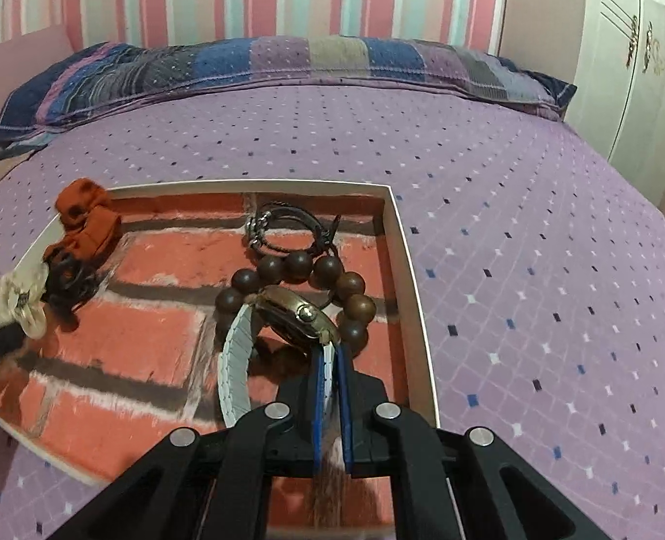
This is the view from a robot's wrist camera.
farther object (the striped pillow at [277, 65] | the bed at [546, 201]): The striped pillow
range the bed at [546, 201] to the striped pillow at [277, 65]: 70.5 cm
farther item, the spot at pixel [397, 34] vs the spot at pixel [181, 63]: The spot at pixel [397, 34]
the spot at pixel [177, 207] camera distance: 25.2 cm
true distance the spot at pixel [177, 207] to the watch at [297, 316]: 19.9 cm
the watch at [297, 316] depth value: 12.4 cm
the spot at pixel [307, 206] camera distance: 25.3 cm
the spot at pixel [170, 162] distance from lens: 34.0 cm
